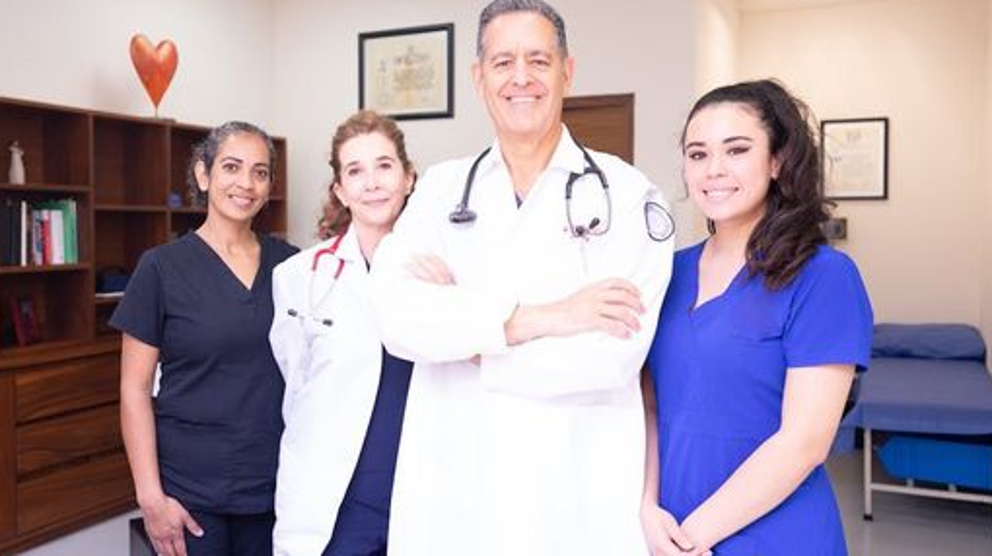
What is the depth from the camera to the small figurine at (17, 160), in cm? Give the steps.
Edges: (16, 140), (16, 185)
Physical size across the view ≈ 19.9 cm
Size in pixels = 185 − 140 = 45 px
Focal length ≈ 860 px
Distance = focal length × physical size / size in pixels = 860 × 19.9 / 45 = 380.3 cm
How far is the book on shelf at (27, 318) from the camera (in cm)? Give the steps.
Edges: (16, 296), (25, 346)
Physical size across the view ≈ 23.3 cm
Size in pixels = √((25 − 16)² + (346 − 296)²) = 51 px
Distance = focal length × physical size / size in pixels = 860 × 23.3 / 51 = 392.9 cm
